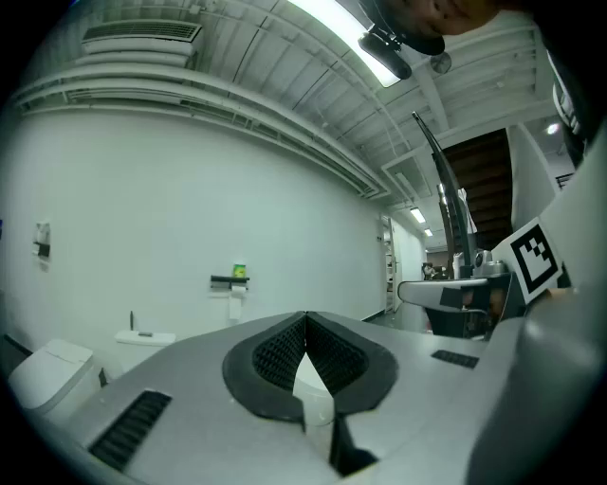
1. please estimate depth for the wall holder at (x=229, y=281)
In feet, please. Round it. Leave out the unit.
3
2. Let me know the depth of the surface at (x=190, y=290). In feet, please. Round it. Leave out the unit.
3
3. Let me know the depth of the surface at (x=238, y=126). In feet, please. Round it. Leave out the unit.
4
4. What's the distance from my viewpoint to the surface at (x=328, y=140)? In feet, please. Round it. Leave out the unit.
4
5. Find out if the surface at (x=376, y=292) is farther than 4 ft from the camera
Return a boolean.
True
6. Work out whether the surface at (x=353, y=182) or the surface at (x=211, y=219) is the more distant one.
surface at (x=353, y=182)
